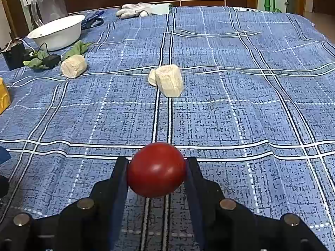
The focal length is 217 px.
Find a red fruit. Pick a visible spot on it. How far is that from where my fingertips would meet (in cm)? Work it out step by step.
Where the fingertips would meet: pixel (156, 169), depth ≈ 12.9 cm
Red fruit: pixel (156, 174), depth ≈ 9.6 cm
Forward = object depth - fingertip depth = 9.6 - 12.9 = -3.3 cm
Right of the fingertips ≈ 0.0 cm
Down from the fingertips ≈ -0.7 cm
Total distance = √(forward² + right² + down²) = √((-3.3)² + 0.0² + (-0.7)²) = 3.4 cm
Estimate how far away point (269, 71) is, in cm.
27.4
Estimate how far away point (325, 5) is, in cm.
246.5
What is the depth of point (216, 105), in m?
0.230
